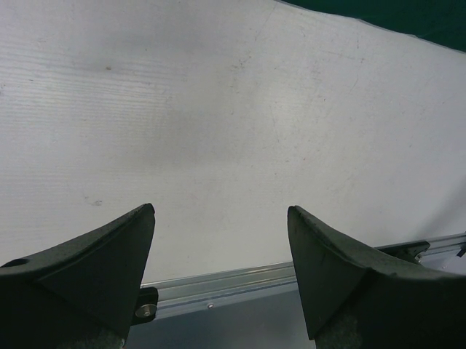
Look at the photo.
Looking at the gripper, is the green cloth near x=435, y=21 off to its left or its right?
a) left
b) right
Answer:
b
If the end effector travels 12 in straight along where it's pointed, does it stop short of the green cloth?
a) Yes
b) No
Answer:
b
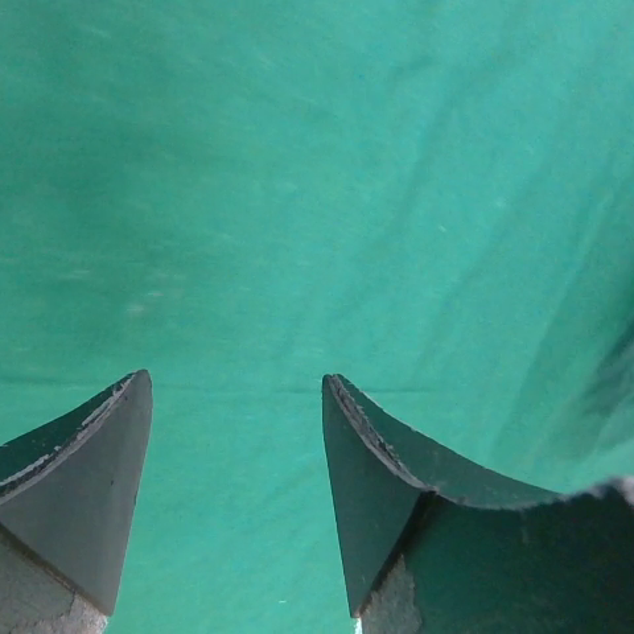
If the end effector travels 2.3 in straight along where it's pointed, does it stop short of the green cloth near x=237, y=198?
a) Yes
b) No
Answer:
a
